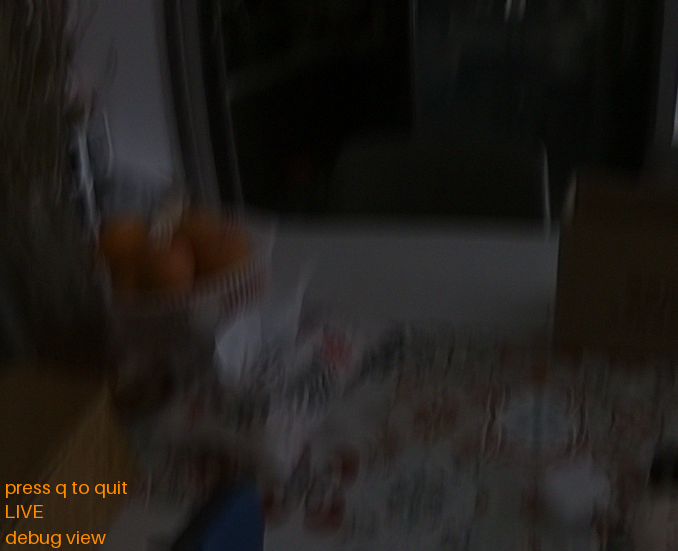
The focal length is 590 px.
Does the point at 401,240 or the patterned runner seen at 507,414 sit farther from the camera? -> the point at 401,240
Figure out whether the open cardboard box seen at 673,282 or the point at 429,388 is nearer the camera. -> the open cardboard box seen at 673,282
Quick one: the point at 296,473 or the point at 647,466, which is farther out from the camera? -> the point at 296,473
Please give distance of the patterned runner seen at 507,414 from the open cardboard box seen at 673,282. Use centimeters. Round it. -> 20 cm
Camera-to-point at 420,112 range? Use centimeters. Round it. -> 177 cm
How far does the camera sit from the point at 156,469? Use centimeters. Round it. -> 51 cm
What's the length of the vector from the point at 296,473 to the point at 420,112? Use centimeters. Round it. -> 148 cm
